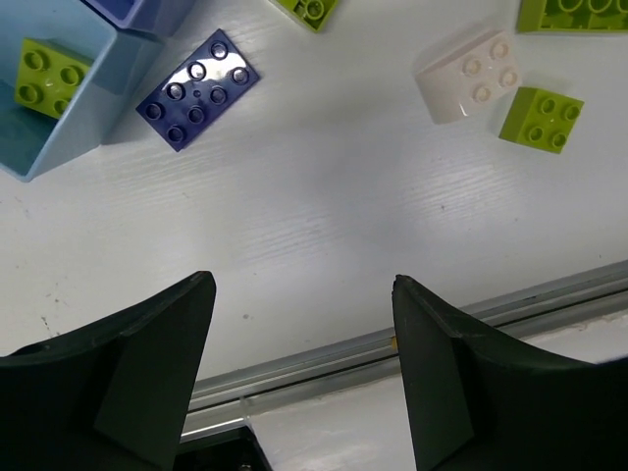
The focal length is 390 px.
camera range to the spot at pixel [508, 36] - 8.6 inches
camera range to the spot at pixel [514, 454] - 2.4 inches
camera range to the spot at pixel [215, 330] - 11.0 inches
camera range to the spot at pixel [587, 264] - 11.4 inches
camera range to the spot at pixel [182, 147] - 8.6 inches
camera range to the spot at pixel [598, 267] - 11.4 inches
